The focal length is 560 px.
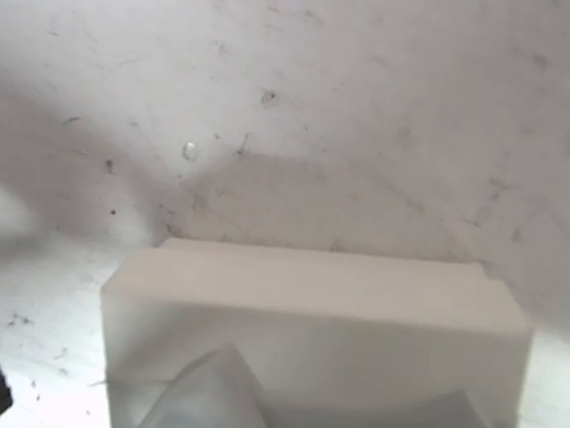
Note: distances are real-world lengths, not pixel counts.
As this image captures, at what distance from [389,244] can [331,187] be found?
18mm

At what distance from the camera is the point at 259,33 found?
0.116 meters

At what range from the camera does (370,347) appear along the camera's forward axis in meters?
0.096

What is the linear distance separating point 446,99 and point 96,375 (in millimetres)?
105

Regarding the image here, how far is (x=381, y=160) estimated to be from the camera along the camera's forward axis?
0.120 metres

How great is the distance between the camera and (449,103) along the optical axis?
4.55 inches

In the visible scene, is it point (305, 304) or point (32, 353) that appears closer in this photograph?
point (305, 304)

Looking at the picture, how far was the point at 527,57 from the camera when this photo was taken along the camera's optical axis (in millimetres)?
111

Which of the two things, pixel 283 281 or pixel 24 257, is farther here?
pixel 24 257

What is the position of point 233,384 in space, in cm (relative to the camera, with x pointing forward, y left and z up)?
(9.8, 0.9, -2.7)

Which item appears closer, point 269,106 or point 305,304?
point 305,304

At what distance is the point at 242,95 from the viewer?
0.120 meters

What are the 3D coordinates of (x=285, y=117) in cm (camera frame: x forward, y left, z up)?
(12.0, 0.0, 2.0)

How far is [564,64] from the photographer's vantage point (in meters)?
0.111

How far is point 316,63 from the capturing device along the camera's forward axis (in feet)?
0.381

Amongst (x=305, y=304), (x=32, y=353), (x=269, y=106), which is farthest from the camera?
(x=32, y=353)

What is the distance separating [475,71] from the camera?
0.113m

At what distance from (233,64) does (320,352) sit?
0.190 ft

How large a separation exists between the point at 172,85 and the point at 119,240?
0.037 m

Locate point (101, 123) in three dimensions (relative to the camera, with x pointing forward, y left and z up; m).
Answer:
(0.126, 0.041, 0.019)

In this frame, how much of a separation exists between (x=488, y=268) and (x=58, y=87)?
0.102 metres

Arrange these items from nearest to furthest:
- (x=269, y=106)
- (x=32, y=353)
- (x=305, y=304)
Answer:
(x=305, y=304)
(x=269, y=106)
(x=32, y=353)

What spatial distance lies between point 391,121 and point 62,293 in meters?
0.088
